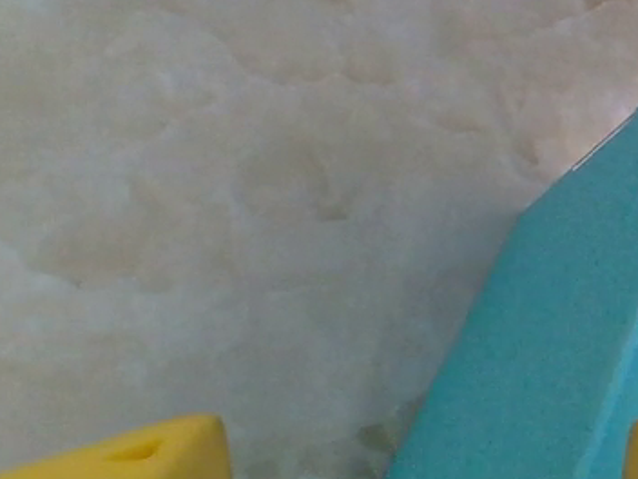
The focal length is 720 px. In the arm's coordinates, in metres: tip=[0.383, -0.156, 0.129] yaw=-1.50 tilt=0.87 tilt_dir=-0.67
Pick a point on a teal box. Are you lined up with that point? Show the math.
Teal box: at (637, 300)
Where the gripper would land if lowered straight down: (151, 376)
Error right in the image: about 0.048 m
Error up in the image: about 0.020 m
Image right, in the arm's axes = (cos(yaw), sin(yaw)) = (cos(-1.50), sin(-1.50)) = (0.071, -0.997)
Image up, in the arm's axes = (-sin(yaw), cos(yaw)) = (0.997, 0.071)
Move = error right * image right + error up * image up = 0.048 * (0.071, -0.997) + 0.020 * (0.997, 0.071) = (0.023, -0.046) m
Target = tip + move = (0.383, -0.156) + (0.023, -0.046) = (0.406, -0.202) m
Length of the move = sqrt(0.023^2 + (-0.046)^2) = 0.051 m
Lined up (within 0.02 m)? 0.051 >= 0.02, so no
